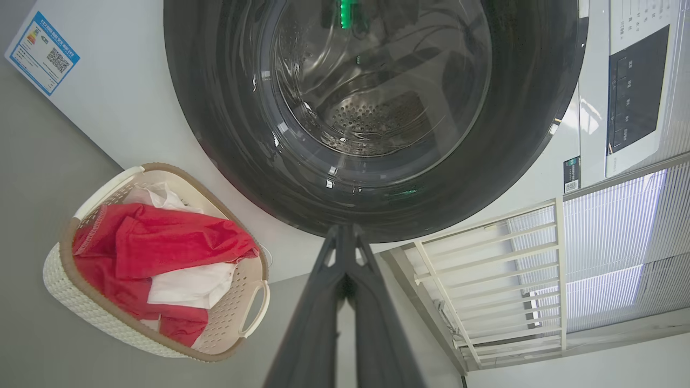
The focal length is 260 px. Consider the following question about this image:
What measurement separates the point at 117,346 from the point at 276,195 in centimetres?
33.9

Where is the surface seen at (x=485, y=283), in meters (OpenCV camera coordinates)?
(0.948, 0.602, 1.716)

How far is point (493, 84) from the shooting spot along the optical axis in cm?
33.5

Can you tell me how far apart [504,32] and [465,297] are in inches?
73.81

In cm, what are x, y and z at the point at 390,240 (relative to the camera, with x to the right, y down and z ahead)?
(8.0, 8.2, 45.6)

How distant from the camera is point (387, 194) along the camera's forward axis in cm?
45.9

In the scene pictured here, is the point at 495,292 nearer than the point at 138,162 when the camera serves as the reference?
No

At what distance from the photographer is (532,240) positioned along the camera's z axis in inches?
59.91

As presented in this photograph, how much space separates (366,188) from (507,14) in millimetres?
297

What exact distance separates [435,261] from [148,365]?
5.229ft

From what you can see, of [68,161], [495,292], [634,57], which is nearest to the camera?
[634,57]

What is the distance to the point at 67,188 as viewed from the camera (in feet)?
1.267

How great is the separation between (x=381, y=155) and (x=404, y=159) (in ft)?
0.126

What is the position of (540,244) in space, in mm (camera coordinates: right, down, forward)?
(1181, 306, 1526)

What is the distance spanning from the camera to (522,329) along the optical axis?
6.203ft

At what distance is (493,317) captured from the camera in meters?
1.853

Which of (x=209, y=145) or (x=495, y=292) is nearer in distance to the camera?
(x=209, y=145)

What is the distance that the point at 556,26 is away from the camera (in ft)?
0.861

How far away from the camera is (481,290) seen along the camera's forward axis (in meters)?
1.750

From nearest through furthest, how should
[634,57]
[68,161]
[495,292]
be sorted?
[634,57], [68,161], [495,292]

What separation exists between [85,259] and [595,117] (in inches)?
28.74

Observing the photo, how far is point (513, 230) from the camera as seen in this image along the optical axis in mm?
1490

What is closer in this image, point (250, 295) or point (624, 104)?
point (624, 104)
